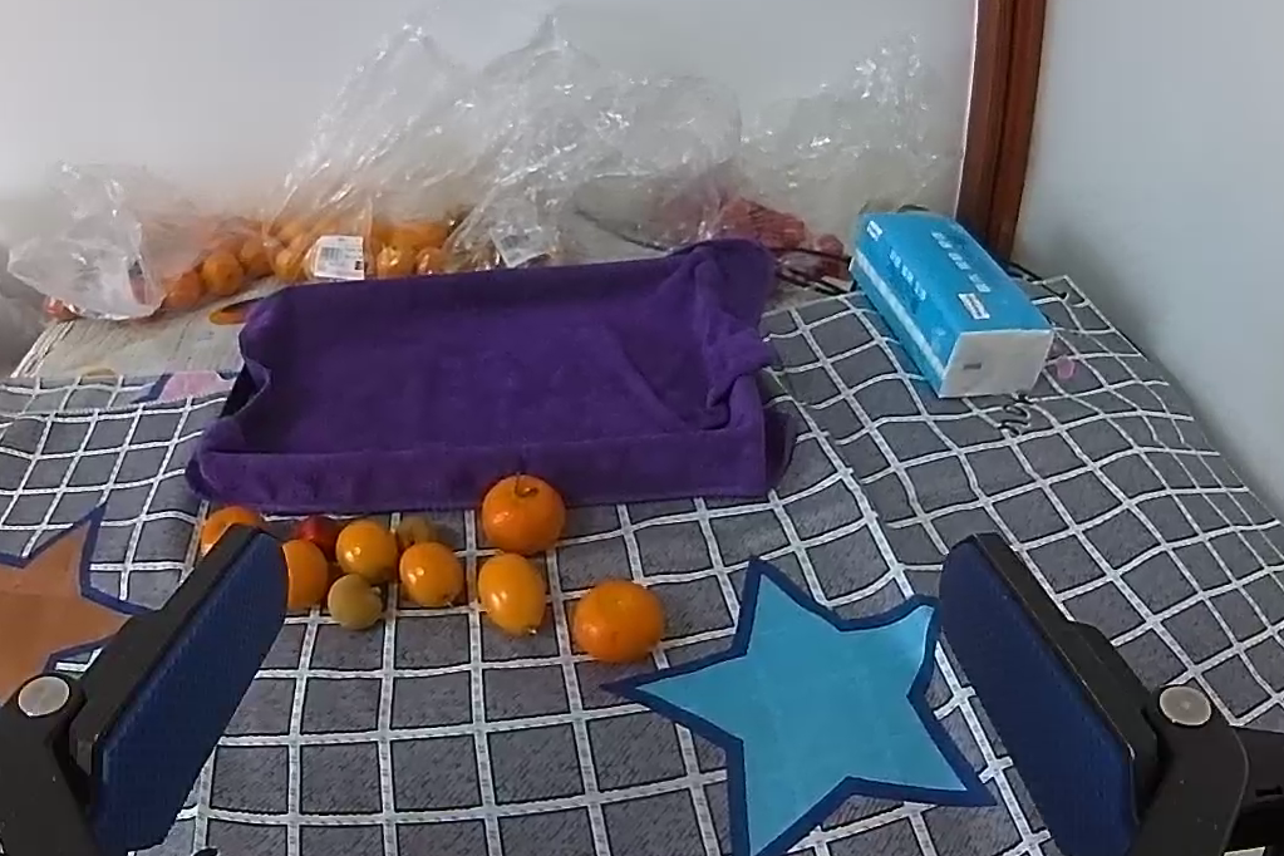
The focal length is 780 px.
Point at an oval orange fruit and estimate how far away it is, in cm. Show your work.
Pixel: (520, 510)
Opposite edges: (481, 514), (565, 514)
Apparent size = 565 - 481 = 84 px
True size: about 4.3 cm
Distance from the camera = focal length * true size / apparent size = 780 * 4.3 / 84 = 39.9 cm
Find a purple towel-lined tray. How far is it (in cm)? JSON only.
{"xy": [603, 379], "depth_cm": 50.7}
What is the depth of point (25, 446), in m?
0.447
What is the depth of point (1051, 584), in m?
0.337
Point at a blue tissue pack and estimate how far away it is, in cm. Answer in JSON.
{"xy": [952, 305], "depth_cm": 46.2}
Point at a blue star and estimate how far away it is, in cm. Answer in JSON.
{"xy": [812, 708], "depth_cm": 29.8}
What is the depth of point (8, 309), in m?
0.618
